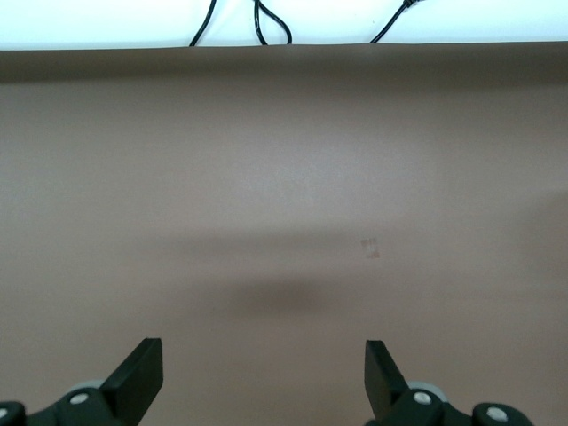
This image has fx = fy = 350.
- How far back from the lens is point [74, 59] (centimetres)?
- About 46.4 centimetres
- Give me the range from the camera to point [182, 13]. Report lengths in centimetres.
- About 43.8 centimetres
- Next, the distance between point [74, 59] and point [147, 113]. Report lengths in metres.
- About 0.124 metres
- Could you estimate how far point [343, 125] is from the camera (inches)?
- About 18.4 inches
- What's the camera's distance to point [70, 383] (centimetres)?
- About 48.6 centimetres
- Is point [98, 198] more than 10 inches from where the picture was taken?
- Yes
